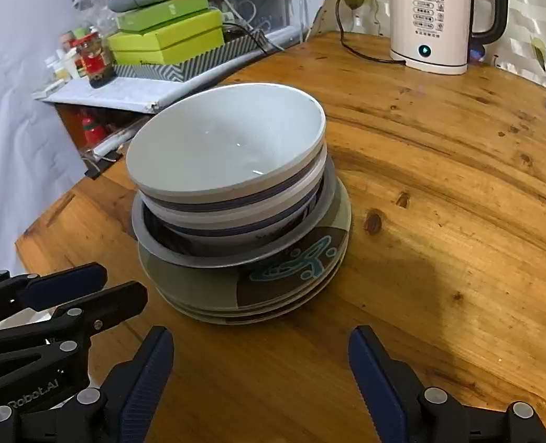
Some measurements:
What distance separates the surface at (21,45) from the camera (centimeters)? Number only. 69.5
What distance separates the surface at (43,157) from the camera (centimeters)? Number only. 92.7
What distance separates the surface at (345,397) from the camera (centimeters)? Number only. 15.8
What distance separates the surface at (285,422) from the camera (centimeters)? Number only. 15.2
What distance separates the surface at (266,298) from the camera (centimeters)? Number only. 17.2
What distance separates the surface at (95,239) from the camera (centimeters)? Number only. 27.4
